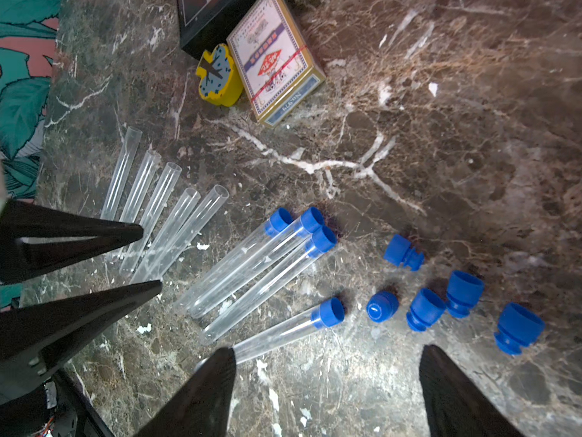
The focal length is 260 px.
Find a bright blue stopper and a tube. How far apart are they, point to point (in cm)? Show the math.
Bright blue stopper: pixel (382, 306), depth ≈ 14.7 cm
Tube: pixel (323, 240), depth ≈ 17.4 cm
Difference in the image plane ≈ 4.6 cm
Depth difference = 17.4 − 14.7 = 2.7 cm
Distance = √(difference in the image plane² + depth difference²) = √(4.6² + 2.7²) = 5.3 cm
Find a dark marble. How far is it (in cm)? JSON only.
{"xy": [516, 87], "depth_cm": 13.8}
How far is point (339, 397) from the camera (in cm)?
17.6
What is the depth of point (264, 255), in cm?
21.3
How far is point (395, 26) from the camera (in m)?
0.17
